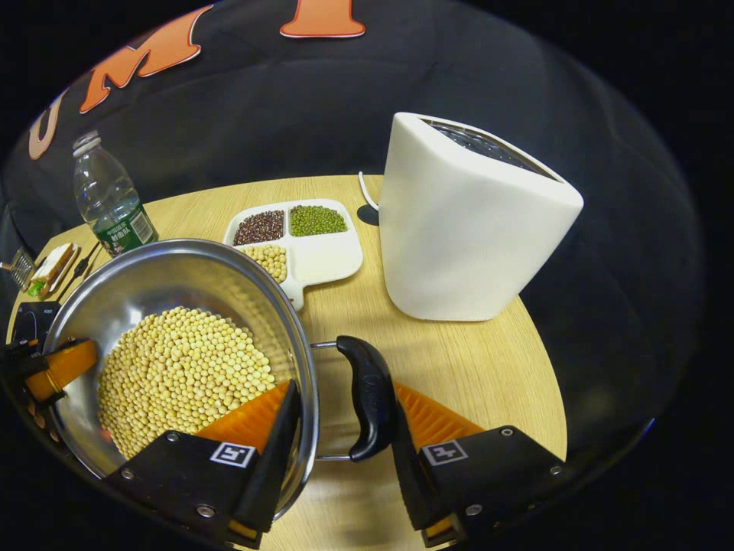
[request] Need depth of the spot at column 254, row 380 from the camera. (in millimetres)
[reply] About 154 millimetres
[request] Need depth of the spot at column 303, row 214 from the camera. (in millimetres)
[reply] About 318 millimetres
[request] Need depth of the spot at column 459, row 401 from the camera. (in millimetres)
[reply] About 168 millimetres
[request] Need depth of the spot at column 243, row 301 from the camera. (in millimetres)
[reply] About 169 millimetres
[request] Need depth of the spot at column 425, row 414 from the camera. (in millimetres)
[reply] About 98 millimetres
